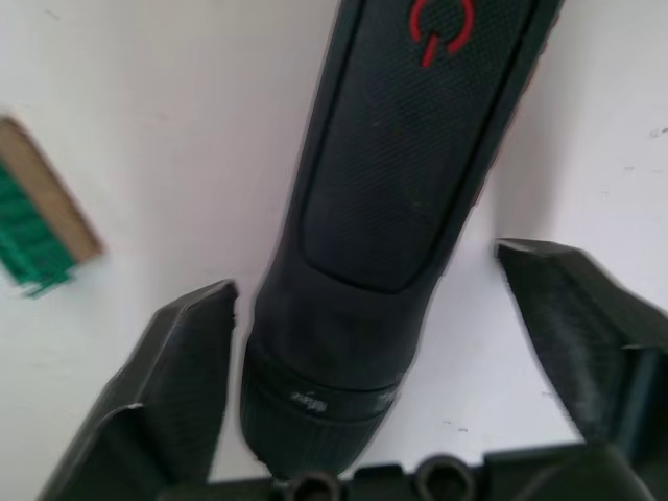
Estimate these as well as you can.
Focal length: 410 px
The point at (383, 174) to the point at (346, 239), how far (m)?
0.015
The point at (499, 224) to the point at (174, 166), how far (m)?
0.087
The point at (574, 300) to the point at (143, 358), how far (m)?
0.076
